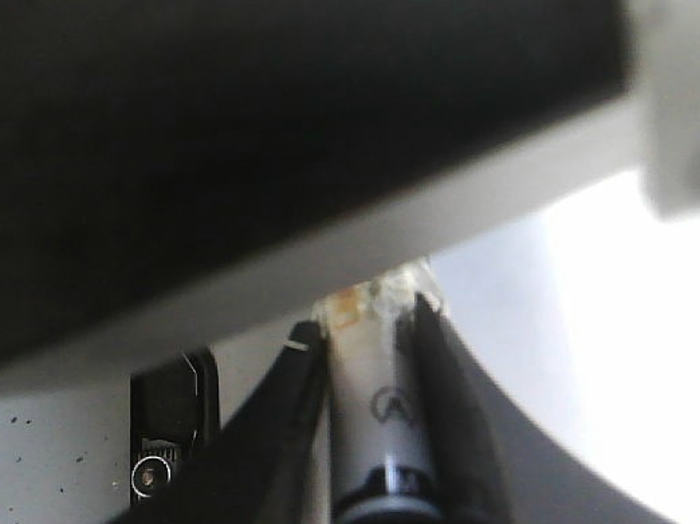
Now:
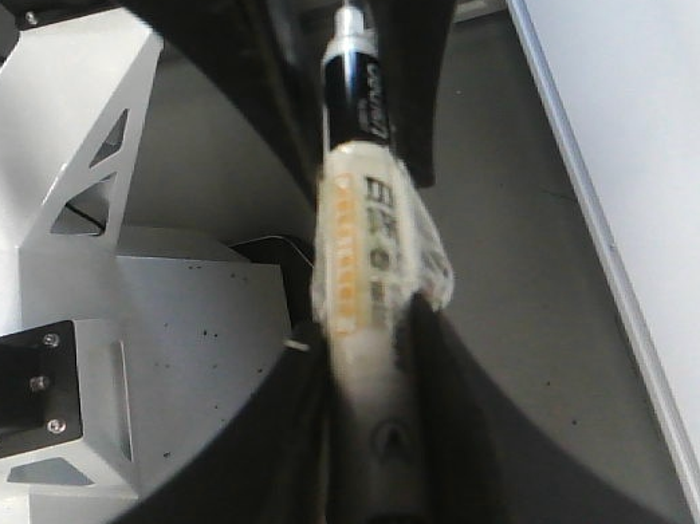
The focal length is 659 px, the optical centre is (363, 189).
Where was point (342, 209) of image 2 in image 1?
moved
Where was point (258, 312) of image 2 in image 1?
[92, 389]
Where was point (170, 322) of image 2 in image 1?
out of view
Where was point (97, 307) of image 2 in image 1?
out of view
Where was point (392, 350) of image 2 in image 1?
moved
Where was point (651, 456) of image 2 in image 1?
out of view
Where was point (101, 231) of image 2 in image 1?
out of view
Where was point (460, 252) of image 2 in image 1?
hidden
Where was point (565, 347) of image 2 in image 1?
hidden
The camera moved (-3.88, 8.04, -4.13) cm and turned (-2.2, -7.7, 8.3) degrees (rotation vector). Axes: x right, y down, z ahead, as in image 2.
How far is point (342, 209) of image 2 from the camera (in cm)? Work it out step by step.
Same point in image 1: it moved, so can't triangulate
Depth by eye ≈ 12.4 cm
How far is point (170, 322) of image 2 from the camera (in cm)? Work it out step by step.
Same point in image 1: out of view, so can't triangulate
Depth by eye ≈ 69.1 cm
